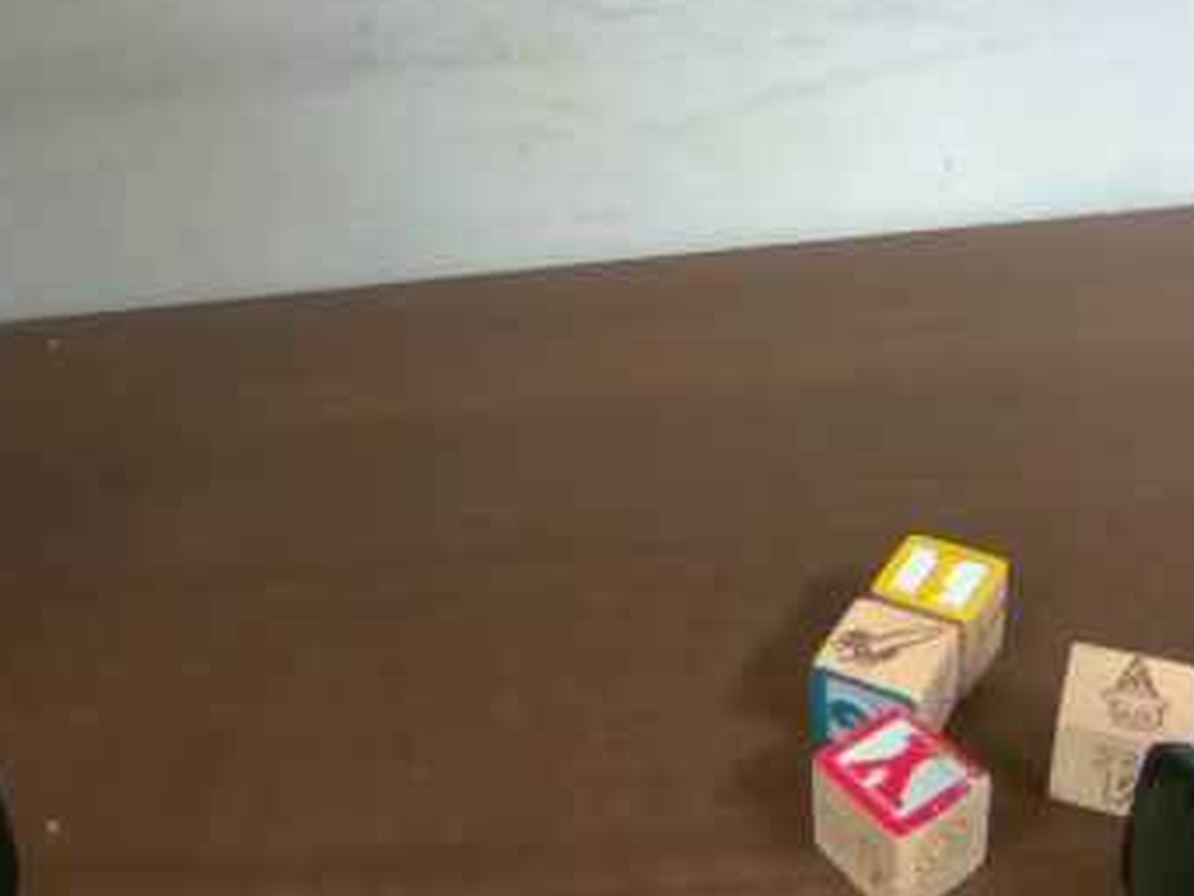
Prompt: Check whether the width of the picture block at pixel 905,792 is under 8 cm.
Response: yes

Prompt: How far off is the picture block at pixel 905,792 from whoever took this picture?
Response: around 26.1 cm

